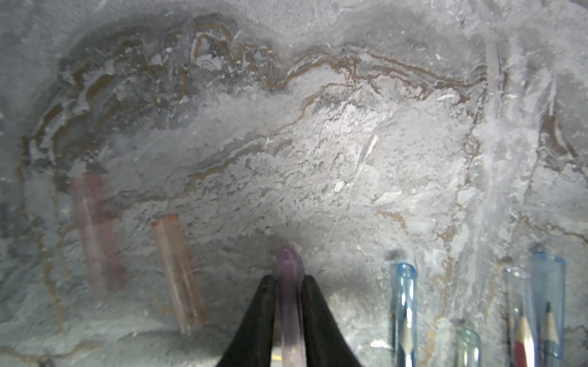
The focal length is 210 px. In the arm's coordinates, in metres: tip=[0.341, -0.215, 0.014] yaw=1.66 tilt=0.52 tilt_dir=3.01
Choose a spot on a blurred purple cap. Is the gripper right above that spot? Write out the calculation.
Blurred purple cap: at (287, 263)
Where the gripper would land: (289, 289)
Error right in the picture ≈ -0.001 m
Error up in the picture ≈ 0.012 m
Picture right, in the arm's axes = (cos(yaw), sin(yaw)) = (cos(1.66), sin(1.66)) = (-0.089, 0.996)
Picture up, in the arm's axes = (-sin(yaw), cos(yaw)) = (-0.996, -0.089)
Move = error right * picture right + error up * picture up = -0.001 * (-0.089, 0.996) + 0.012 * (-0.996, -0.089) = (-0.012, -0.002) m
Target = tip + move = (0.341, -0.215) + (-0.012, -0.002) = (0.329, -0.217) m
Distance to move = sqrt((-0.012)^2 + (-0.002)^2) = 0.012 m
Lined up (within 0.02 m)? 0.012 < 0.02, so yes
